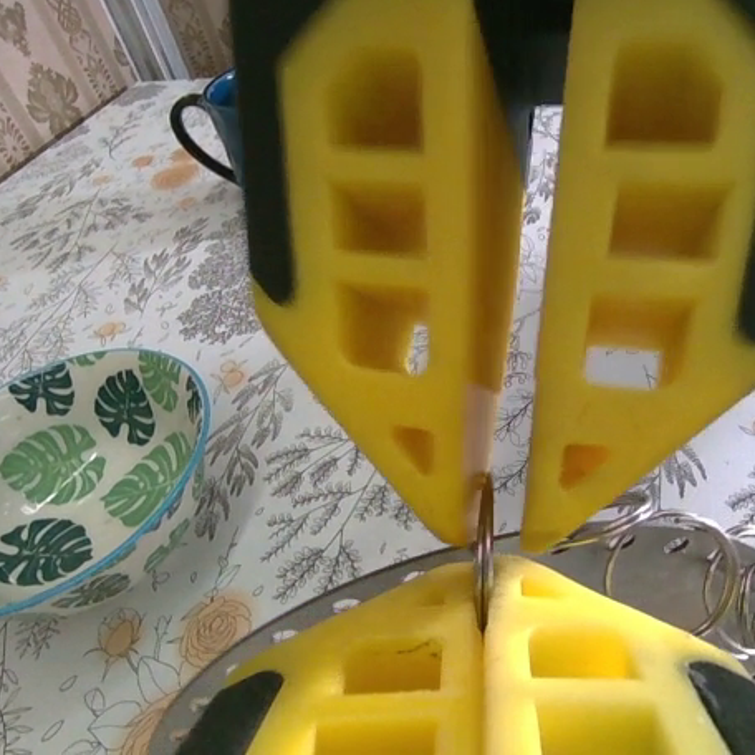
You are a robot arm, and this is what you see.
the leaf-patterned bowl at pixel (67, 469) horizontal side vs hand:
Left
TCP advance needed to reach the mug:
15.2 inches
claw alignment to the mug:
Left: 6.7 inches, up: 1.6 inches
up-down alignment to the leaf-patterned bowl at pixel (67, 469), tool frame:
Down: 3.9 inches
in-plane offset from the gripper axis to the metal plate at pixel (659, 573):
Right: 2.6 inches, down: 3.9 inches
